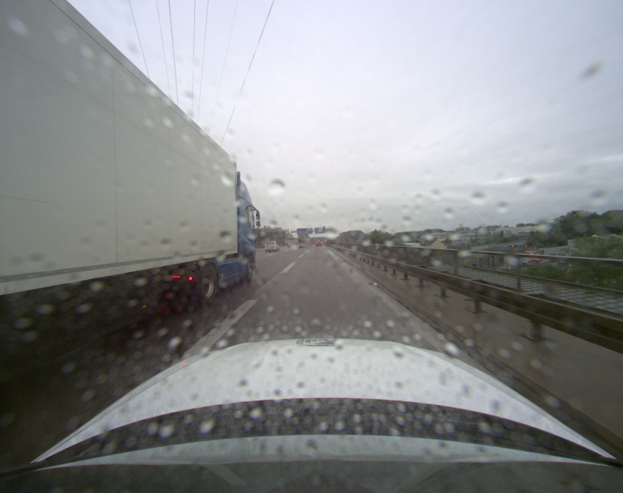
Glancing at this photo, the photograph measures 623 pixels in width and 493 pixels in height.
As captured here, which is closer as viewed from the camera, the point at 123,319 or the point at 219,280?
the point at 123,319

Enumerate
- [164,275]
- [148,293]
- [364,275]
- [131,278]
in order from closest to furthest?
[131,278] → [164,275] → [148,293] → [364,275]

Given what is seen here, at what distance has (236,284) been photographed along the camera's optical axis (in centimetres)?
842

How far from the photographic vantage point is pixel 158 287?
3726 mm

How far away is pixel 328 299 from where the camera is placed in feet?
22.4

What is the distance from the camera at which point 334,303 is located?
6.37 metres

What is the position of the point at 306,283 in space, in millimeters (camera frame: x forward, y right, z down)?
(9540, -197, 1328)

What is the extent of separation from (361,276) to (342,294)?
11.2 feet

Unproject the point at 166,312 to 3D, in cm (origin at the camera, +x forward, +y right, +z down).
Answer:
(452, -251, 112)

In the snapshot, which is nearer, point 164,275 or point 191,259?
point 164,275

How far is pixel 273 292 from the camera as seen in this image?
794cm

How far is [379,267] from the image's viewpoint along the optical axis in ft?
41.3

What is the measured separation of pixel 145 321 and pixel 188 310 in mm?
1528

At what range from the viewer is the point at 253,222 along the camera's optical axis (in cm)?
974

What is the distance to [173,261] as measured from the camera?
4553 millimetres

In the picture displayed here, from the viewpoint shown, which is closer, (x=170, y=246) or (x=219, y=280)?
(x=170, y=246)

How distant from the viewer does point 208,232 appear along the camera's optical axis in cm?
607

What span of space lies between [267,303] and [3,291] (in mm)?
4746

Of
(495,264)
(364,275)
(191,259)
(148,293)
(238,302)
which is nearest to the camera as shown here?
(148,293)

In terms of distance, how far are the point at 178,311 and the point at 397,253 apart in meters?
10.4

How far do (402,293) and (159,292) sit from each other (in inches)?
222

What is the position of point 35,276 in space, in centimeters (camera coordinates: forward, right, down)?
(236, -249, 26)

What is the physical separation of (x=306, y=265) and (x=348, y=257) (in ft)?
16.0
